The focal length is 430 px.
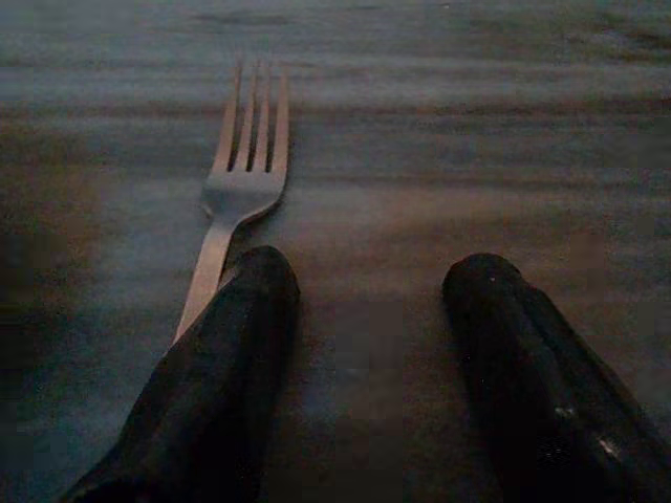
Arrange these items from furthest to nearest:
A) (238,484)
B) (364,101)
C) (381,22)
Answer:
(381,22) → (364,101) → (238,484)

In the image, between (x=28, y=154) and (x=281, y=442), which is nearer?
(x=281, y=442)

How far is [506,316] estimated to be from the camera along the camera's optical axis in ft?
0.239

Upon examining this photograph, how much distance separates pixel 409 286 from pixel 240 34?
0.142 metres

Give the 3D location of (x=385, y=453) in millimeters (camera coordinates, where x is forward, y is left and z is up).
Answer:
(81, -10, -40)

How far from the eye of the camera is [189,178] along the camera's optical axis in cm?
12.8

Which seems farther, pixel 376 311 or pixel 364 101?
pixel 364 101

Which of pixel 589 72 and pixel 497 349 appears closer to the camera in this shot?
pixel 497 349

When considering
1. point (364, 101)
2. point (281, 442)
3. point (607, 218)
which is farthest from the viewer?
point (364, 101)

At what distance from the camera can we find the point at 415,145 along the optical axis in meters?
0.141

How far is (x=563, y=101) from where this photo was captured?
15.9cm

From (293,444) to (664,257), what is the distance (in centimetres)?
10.6

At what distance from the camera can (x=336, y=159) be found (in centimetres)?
13.5

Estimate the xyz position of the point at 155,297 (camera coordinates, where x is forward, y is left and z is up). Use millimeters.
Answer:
(101, 42, -12)

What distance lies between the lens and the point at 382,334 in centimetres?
9.7

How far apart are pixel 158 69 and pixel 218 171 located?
70 mm

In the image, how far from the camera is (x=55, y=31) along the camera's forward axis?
0.183 m

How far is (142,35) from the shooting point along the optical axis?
182 millimetres

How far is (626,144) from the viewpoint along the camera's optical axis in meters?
0.144

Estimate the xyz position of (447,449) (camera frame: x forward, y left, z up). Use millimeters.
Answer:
(81, -22, -39)

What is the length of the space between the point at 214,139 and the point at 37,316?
0.072 meters

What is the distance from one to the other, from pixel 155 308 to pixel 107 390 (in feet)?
0.065

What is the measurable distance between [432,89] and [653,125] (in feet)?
0.258
